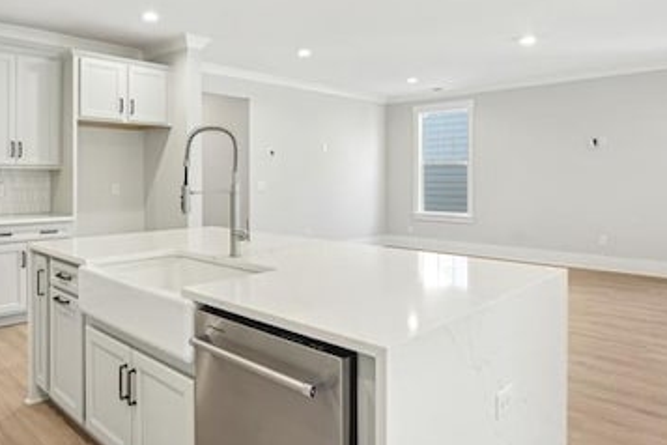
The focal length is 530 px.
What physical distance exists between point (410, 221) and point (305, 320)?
8072 millimetres

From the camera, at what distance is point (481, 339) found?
163cm

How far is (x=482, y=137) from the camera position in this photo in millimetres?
8437

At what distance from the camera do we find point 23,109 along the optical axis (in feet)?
14.0

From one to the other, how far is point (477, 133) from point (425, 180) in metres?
1.18

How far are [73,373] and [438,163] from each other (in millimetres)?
7425

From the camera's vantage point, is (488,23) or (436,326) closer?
(436,326)

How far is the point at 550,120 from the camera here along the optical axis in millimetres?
7759

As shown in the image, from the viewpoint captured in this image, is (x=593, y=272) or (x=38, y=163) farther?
(x=593, y=272)

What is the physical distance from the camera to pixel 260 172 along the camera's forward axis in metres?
7.28

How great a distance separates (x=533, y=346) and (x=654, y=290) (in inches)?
197

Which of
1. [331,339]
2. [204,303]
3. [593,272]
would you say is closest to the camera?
[331,339]

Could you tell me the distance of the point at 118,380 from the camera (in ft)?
6.95

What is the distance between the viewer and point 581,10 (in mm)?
4542

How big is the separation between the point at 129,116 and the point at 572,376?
4.10 m

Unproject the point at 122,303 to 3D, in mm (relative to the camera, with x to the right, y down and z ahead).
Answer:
(-816, 310, 1990)

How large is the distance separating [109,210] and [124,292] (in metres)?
3.64

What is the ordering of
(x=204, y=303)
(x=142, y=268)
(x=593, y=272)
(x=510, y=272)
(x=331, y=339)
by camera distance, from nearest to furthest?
(x=331, y=339) → (x=204, y=303) → (x=510, y=272) → (x=142, y=268) → (x=593, y=272)

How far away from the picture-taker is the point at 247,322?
1.55 m

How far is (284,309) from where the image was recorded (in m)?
1.49

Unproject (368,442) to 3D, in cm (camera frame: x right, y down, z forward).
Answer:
(7, 51, 132)

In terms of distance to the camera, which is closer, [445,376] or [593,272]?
[445,376]

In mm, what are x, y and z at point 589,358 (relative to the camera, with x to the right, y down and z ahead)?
(1676, 886, 3972)
